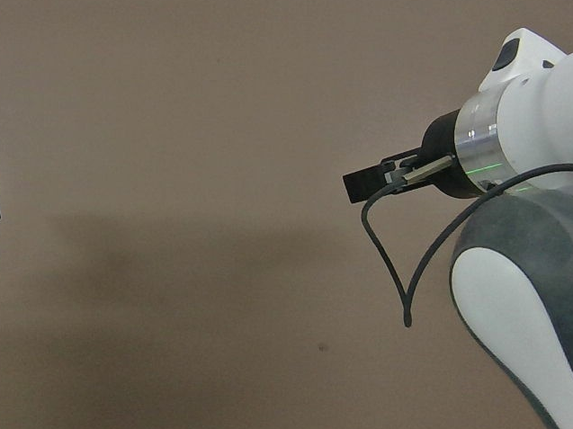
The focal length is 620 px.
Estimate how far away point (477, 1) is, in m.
0.929
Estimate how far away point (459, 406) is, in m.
0.844
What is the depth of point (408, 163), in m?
0.541
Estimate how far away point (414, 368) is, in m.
0.850
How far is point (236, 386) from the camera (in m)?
0.842
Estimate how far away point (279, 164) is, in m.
0.887
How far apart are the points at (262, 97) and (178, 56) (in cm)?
13.8
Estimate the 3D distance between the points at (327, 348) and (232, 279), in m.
0.162
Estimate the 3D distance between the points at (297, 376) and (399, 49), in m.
0.498
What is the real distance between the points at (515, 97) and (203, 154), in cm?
51.9
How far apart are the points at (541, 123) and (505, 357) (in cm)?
14.9
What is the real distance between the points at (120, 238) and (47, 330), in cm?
15.9
